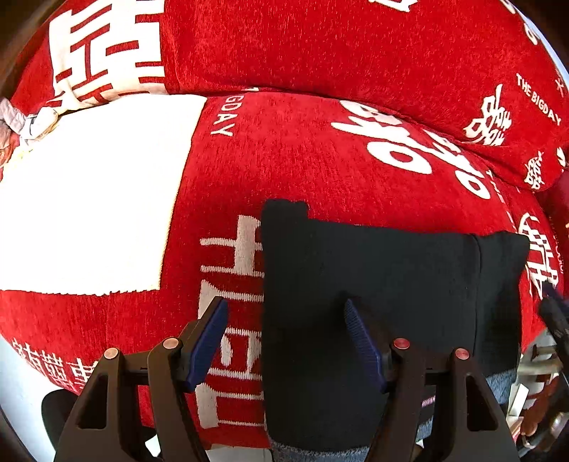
Does the black pants seen at (384, 284) fall at a range of less than 20 centimeters from the camera?
yep

Does the red sofa cover seen at (319, 159) fall at a range of less than 10 centimeters from the camera?
nope

Does pixel (273, 406) fall at a range of less than 24 centimeters from the camera?
yep

